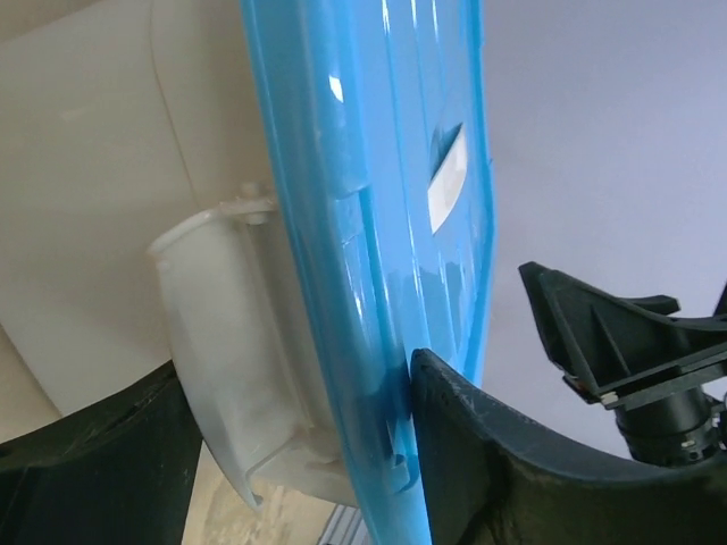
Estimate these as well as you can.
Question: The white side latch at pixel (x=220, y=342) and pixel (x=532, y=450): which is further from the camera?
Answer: The white side latch at pixel (x=220, y=342)

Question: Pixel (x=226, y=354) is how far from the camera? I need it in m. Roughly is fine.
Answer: Approx. 0.12 meters

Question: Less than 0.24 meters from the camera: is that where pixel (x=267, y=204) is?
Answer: Yes

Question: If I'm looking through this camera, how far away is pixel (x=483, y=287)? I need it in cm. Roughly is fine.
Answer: Approx. 33 centimeters

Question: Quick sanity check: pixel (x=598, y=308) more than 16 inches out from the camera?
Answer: No

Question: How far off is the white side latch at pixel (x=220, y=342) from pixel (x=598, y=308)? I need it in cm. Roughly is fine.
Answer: Approx. 27 centimeters

